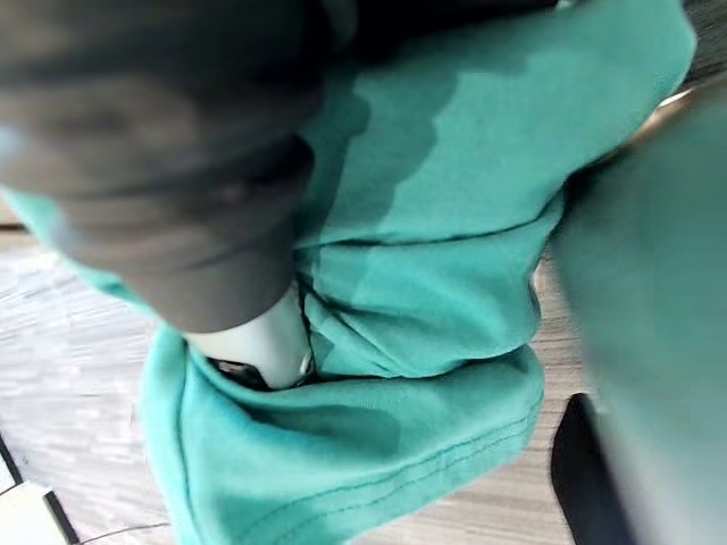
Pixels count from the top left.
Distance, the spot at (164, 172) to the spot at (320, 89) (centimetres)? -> 4.0 centimetres
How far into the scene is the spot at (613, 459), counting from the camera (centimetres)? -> 20.8 centimetres
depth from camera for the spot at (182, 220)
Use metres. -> 0.077 metres
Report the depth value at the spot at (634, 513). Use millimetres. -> 198 millimetres
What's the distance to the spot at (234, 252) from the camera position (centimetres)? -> 8.8 centimetres
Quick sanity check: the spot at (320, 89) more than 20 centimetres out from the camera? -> no
